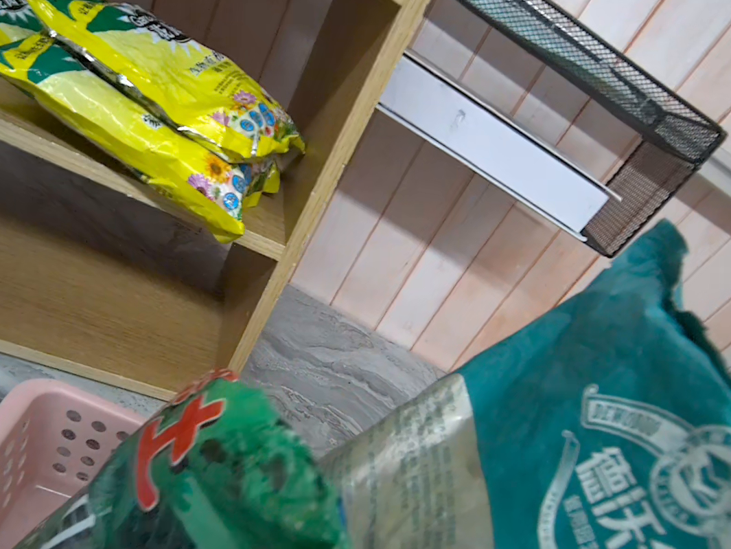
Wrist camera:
[request] Range to the spot at pixel (x=305, y=209)? Round it.
[reply] It's 30 cm away.
[request] Range to the pink basket located at (x=12, y=459)? Round it.
[reply] It's 22 cm away.
[request] Range to the spot at pixel (x=491, y=393)? Round it.
[reply] It's 18 cm away.
[request] Range to the spot at pixel (x=646, y=26)? Round it.
[reply] It's 56 cm away.
[request] Range to the spot at pixel (x=620, y=533)? Round it.
[reply] It's 11 cm away.
